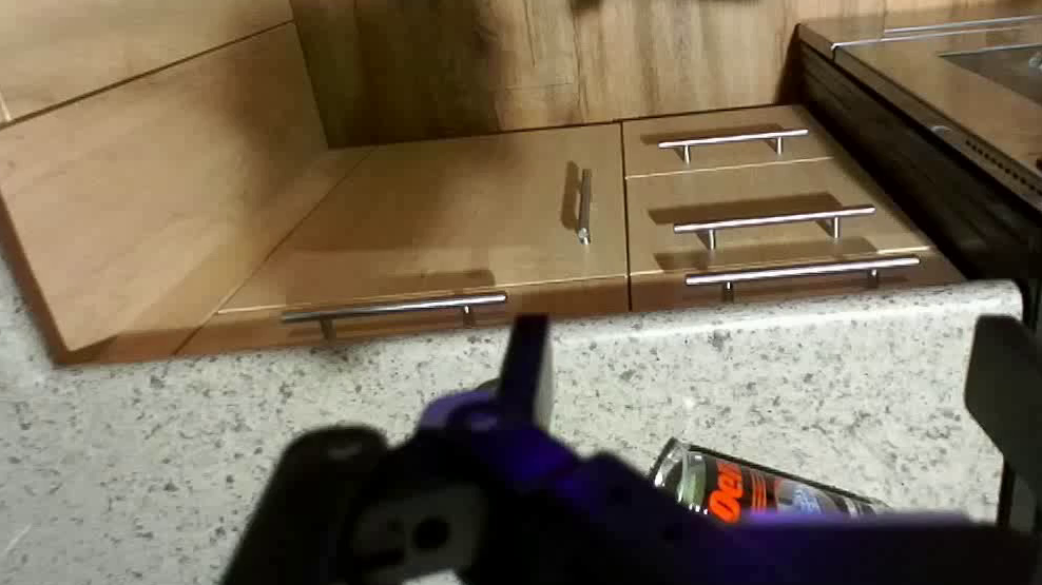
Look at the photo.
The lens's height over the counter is 21 in.
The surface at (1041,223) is 0 in above the counter.
